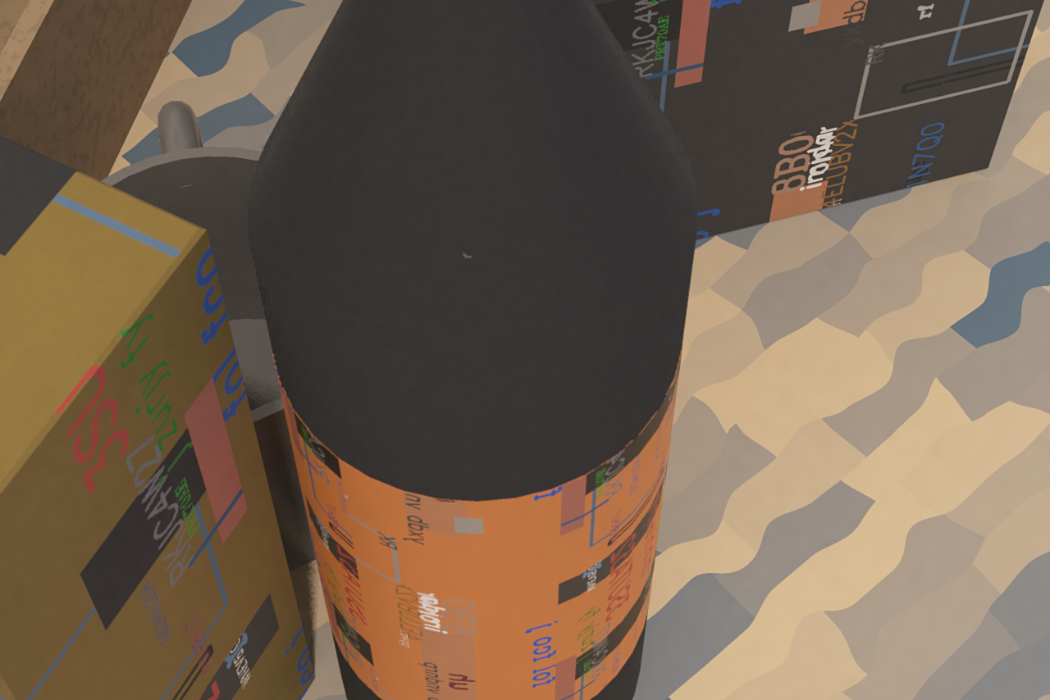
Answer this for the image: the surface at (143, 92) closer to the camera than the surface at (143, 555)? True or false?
False.

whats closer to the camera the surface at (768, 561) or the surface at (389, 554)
surface at (389, 554)

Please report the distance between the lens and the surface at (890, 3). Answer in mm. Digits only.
477

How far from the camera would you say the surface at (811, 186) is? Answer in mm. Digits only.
536

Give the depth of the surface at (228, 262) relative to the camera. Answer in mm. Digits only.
500

